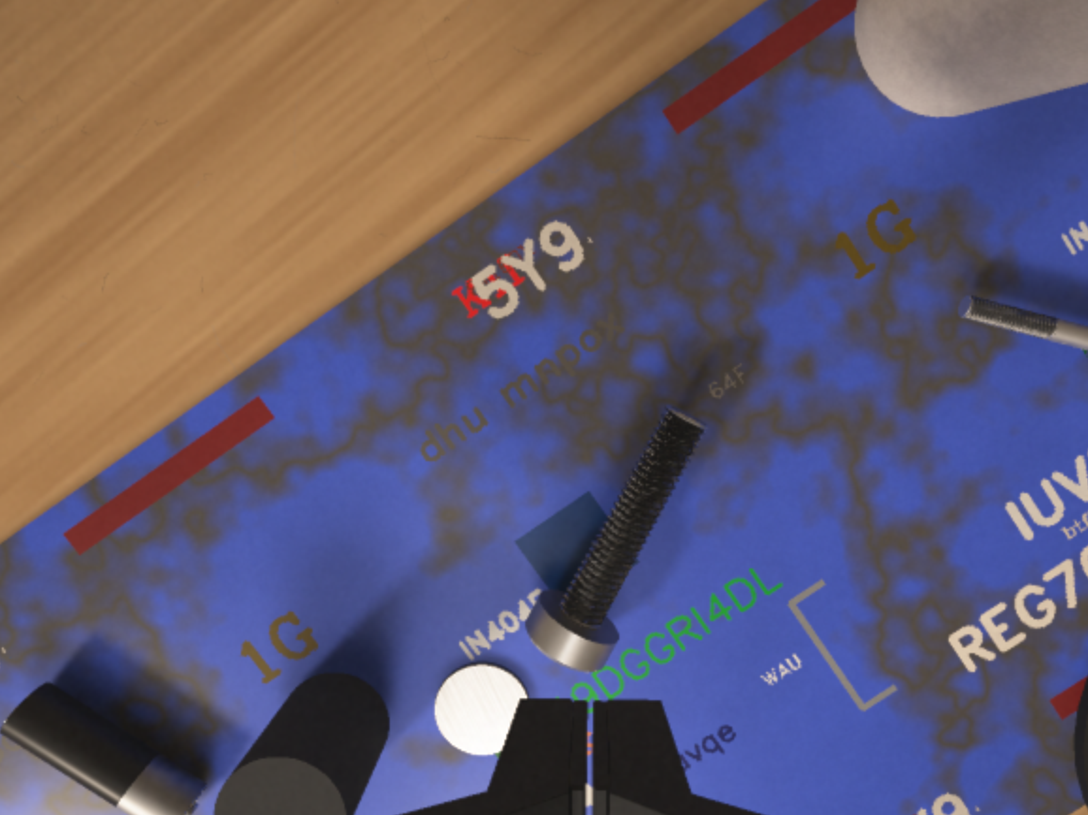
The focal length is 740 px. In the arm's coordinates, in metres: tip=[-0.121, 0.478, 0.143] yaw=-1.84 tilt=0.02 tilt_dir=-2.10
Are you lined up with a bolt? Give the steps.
Bolt: pixel (614, 552)
Going straight down, the gripper lands at: (587, 576)
Gap right in the picture ≈ 0.006 m
Gap up in the picture ≈ 0.007 m
Picture right, in the arm's axes = (cos(yaw), sin(yaw)) = (cos(-1.84), sin(-1.84)) = (-0.266, -0.964)
Picture up, in the arm's axes = (-sin(yaw), cos(yaw)) = (0.964, -0.266)
Move = gap right × picture right + gap up × picture up = 0.006 × (-0.266, -0.964) + 0.007 × (0.964, -0.266) = (0.005, -0.008) m
Target = tip + move = (-0.121, 0.478) + (0.005, -0.008) = (-0.116, 0.470) m
Length of the move = √(0.005² + (-0.008)²) = 0.009 m
Lined up (within 0.02 m)? 0.009 < 0.02, so yes
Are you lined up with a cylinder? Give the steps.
Cylinder: pixel (309, 759)
Going straight down, the gripper lands at: (587, 576)
Gap right in the picture ≈ -0.062 m
Gap up in the picture ≈ -0.034 m
Picture right, in the arm's axes = (cos(yaw), sin(yaw)) = (cos(-1.84), sin(-1.84)) = (-0.266, -0.964)
Picture up, in the arm's axes = (-sin(yaw), cos(yaw)) = (0.964, -0.266)
Move = gap right × picture right + gap up × picture up = -0.062 × (-0.266, -0.964) + (-0.034) × (0.964, -0.266) = (-0.016, 0.069) m
Target = tip + move = (-0.121, 0.478) + (-0.016, 0.069) = (-0.137, 0.547) m
Length of the move = √((-0.016)² + 0.069²) = 0.071 m
Lined up (within 0.02 m)? 0.071 ≥ 0.02, so no
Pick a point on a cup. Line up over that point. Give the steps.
Cup: pixel (1023, 10)
Going straight down, the gripper lands at: (587, 576)
Gap right in the picture ≈ 0.067 m
Gap up in the picture ≈ 0.115 m
Picture right, in the arm's axes = (cos(yaw), sin(yaw)) = (cos(-1.84), sin(-1.84)) = (-0.266, -0.964)
Picture up, in the arm's axes = (-sin(yaw), cos(yaw)) = (0.964, -0.266)
Move = gap right × picture right + gap up × picture up = 0.067 × (-0.266, -0.964) + 0.115 × (0.964, -0.266) = (0.093, -0.095) m
Target = tip + move = (-0.121, 0.478) + (0.093, -0.095) = (-0.028, 0.383) m
Length of the move = √(0.093² + (-0.095)²) = 0.133 m
Lined up already (within 0.02 m)? 0.133 ≥ 0.02, so no
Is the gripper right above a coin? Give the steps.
Coin: pixel (479, 706)
Going straight down, the gripper lands at: (587, 576)
Gap right in the picture ≈ -0.029 m
Gap up in the picture ≈ -0.041 m
Picture right, in the arm's axes = (cos(yaw), sin(yaw)) = (cos(-1.84), sin(-1.84)) = (-0.266, -0.964)
Picture up, in the arm's axes = (-sin(yaw), cos(yaw)) = (0.964, -0.266)
Move = gap right × picture right + gap up × picture up = -0.029 × (-0.266, -0.964) + (-0.041) × (0.964, -0.266) = (-0.032, 0.039) m
Target = tip + move = (-0.121, 0.478) + (-0.032, 0.039) = (-0.153, 0.517) m
Length of the move = √((-0.032)² + 0.039²) = 0.050 m
Lined up (within 0.02 m)? 0.050 ≥ 0.02, so no
